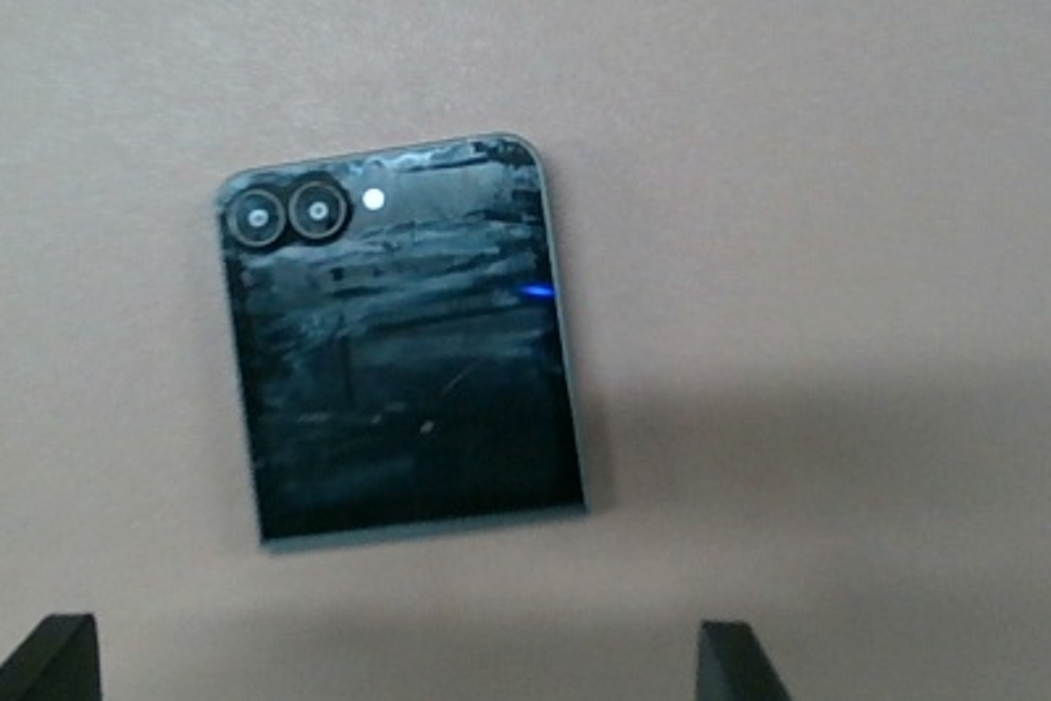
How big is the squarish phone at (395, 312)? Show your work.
Actual size ≈ 8.4 cm
Edge pixels: (374, 153), (426, 533)
Size in the image = √((426 − 374)² + (533 − 153)²) = 384 px
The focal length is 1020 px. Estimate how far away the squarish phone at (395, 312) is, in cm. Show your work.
Distance = focal length × actual size ÷ size in the image = 1020 × 8.4 ÷ 384 = 22.3 cm
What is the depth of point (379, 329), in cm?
22.3
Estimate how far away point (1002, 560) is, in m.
0.223
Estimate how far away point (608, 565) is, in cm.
23.0
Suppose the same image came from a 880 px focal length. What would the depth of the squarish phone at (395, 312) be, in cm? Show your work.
Distance = focal length × actual size ÷ size in the image = 880 × 8.4 ÷ 384 = 19.2 cm
